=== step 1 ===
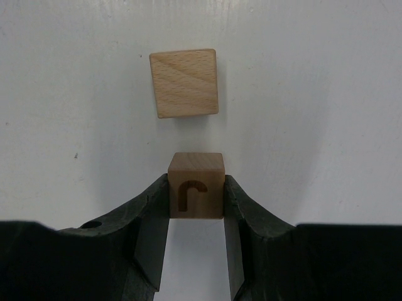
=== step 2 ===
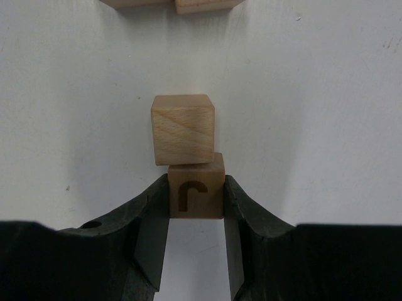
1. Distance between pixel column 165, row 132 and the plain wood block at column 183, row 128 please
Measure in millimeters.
8
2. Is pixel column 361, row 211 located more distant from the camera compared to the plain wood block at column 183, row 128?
yes
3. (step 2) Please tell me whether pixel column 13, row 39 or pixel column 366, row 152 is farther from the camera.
pixel column 366, row 152
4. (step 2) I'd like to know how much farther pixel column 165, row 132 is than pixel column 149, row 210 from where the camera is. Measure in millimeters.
23
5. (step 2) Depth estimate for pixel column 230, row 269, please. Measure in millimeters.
102
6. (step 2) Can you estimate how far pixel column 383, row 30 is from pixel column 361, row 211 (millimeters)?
129
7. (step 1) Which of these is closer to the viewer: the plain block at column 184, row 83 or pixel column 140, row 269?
pixel column 140, row 269
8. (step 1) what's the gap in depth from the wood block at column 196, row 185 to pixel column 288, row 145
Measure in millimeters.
35
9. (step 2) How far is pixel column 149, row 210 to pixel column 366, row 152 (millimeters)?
154
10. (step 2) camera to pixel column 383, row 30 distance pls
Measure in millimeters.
137
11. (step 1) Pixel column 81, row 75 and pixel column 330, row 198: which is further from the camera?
pixel column 330, row 198
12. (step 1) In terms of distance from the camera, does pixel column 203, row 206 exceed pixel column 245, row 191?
no
